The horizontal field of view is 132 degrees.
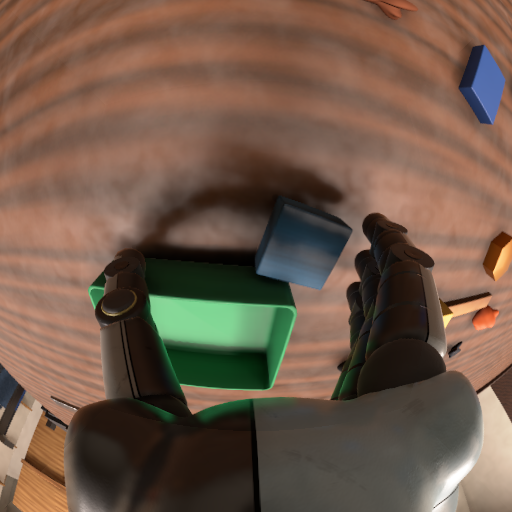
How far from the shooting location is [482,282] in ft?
0.80

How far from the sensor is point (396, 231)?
0.355 feet

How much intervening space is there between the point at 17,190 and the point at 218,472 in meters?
0.32

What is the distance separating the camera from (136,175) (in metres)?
0.16

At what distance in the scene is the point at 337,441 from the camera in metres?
0.02

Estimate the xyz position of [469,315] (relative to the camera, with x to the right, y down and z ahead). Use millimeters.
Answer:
(417, 116, 281)

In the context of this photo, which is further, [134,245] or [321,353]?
[321,353]

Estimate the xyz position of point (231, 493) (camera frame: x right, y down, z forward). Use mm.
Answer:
(-3, 27, 15)

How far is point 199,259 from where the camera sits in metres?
0.20

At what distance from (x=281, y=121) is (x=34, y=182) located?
25.6cm

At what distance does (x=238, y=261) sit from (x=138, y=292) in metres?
0.11

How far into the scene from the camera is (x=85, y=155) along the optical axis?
0.467 ft

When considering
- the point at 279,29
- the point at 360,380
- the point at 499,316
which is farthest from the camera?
the point at 499,316

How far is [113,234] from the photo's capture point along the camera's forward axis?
18.0 centimetres

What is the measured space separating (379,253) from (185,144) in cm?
15.2

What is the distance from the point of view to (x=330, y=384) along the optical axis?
1.055 feet

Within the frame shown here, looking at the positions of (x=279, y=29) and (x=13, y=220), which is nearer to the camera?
(x=279, y=29)

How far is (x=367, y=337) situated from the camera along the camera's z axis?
0.09 meters

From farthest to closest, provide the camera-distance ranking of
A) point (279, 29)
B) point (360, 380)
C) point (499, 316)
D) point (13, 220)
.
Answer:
point (499, 316) → point (13, 220) → point (279, 29) → point (360, 380)

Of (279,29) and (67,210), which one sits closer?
(279,29)

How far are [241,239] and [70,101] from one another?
0.21m

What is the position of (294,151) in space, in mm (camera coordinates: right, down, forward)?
(30, -80, 156)

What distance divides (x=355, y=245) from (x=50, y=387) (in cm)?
84.0
